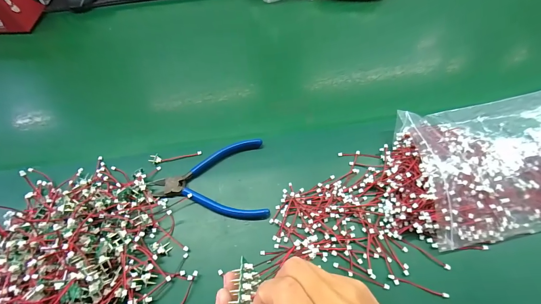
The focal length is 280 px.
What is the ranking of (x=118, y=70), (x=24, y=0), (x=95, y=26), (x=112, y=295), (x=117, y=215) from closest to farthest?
1. (x=112, y=295)
2. (x=117, y=215)
3. (x=24, y=0)
4. (x=95, y=26)
5. (x=118, y=70)

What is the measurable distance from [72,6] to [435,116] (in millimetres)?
707

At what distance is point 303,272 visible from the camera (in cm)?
18.7

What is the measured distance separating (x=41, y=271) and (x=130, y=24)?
2.069 ft

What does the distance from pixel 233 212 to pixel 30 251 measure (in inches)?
8.19

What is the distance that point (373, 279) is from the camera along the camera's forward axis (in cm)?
28.7

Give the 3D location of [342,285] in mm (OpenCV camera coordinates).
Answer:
(48, 90, 189)

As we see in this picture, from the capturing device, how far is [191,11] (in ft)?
2.457

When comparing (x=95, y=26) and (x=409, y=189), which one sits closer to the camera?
(x=409, y=189)

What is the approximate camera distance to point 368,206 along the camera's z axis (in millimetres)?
324

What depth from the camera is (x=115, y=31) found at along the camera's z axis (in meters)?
0.697

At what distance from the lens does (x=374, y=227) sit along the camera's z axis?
1.013 feet

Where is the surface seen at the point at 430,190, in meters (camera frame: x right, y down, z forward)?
(0.173, 0.042, 0.302)

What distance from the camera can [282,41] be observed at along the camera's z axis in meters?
0.842

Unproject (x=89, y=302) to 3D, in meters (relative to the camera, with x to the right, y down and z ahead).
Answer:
(-0.175, 0.146, 0.270)

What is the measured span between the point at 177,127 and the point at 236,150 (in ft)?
2.204

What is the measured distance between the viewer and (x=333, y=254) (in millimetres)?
300

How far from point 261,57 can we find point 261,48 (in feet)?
0.094

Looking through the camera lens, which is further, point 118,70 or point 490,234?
point 118,70

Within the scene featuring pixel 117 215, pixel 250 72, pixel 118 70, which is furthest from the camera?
pixel 250 72

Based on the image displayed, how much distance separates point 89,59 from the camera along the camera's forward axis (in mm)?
728

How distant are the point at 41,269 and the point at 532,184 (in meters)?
0.531
